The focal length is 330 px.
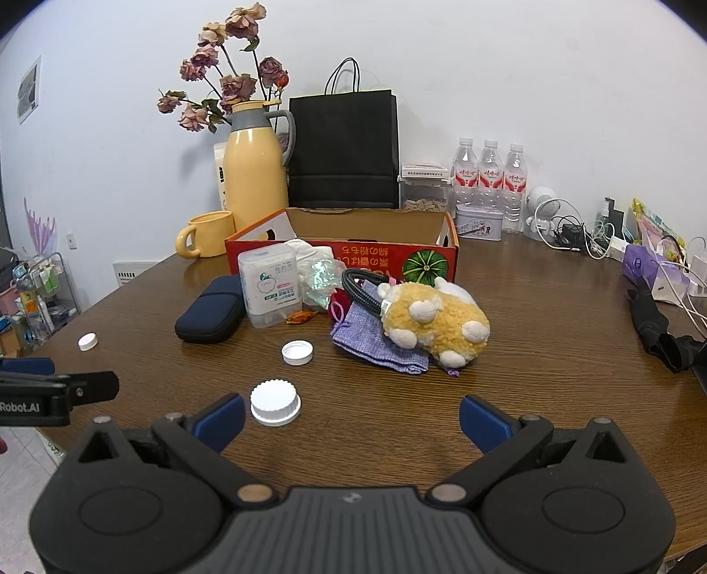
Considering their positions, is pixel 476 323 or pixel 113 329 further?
pixel 113 329

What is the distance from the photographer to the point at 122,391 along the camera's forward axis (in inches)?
10.34

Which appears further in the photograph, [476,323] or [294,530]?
[476,323]

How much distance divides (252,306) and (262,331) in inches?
1.19

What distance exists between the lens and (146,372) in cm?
29.3

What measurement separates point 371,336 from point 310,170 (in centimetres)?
56.6

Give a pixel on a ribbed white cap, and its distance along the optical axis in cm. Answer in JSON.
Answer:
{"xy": [275, 402], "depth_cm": 23.9}

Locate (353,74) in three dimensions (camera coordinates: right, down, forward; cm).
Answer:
(0.0, -55.1, 72.5)

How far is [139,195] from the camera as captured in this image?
1032 millimetres

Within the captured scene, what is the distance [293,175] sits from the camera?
76.9 centimetres

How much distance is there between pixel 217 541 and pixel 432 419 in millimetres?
227

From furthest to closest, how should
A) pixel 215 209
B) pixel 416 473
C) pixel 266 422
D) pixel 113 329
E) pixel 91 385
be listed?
pixel 215 209, pixel 113 329, pixel 266 422, pixel 416 473, pixel 91 385

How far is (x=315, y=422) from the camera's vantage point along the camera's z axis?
24.1 cm

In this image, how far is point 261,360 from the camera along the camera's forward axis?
314mm

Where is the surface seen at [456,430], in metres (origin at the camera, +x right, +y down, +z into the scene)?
(0.080, 0.108, 0.226)

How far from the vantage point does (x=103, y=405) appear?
24.2 centimetres

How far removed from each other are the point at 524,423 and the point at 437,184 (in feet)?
2.121

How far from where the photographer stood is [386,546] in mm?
39
